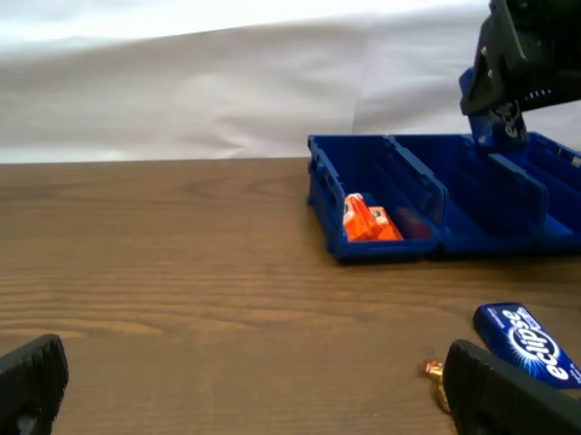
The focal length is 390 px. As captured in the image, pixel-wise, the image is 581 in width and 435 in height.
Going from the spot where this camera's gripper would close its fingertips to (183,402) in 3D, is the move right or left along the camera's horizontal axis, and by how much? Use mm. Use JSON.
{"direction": "left", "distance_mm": 62}

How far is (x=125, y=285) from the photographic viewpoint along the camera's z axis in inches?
13.75

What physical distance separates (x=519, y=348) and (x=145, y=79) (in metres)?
0.505

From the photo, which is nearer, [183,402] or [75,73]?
[183,402]

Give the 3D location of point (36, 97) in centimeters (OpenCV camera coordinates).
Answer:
(-34.9, -16.7, 50.3)

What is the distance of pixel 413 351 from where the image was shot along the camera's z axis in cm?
31.7

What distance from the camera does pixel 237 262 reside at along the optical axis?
39.0 cm

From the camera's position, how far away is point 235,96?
543 millimetres

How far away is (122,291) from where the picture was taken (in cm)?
34.3

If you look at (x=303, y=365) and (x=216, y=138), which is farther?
(x=216, y=138)

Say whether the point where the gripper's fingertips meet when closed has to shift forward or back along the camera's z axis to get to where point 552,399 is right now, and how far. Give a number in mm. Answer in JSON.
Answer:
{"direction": "back", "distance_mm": 25}

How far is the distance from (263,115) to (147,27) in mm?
191

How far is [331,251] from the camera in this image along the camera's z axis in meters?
0.416

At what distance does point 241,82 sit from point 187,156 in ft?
0.446

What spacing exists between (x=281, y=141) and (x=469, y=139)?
0.248 m

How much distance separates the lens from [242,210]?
1.563 feet

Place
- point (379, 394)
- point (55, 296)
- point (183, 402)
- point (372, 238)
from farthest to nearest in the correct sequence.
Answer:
1. point (372, 238)
2. point (55, 296)
3. point (379, 394)
4. point (183, 402)

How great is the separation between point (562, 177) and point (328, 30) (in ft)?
1.069

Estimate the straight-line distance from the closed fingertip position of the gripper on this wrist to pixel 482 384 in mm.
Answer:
50

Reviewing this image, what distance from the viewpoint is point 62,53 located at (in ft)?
1.581

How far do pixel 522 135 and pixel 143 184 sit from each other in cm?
43.3

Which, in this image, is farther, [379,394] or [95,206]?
[95,206]

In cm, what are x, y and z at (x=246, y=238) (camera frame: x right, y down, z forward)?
(-4.9, 2.3, 42.6)

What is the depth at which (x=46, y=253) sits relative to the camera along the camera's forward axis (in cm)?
37.9

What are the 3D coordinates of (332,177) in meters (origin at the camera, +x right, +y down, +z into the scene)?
(0.039, -0.039, 0.387)

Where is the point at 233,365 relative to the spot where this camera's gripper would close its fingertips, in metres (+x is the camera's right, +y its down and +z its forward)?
(-0.033, 0.075, 0.193)

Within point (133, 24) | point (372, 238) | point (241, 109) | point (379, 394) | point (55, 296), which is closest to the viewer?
point (379, 394)
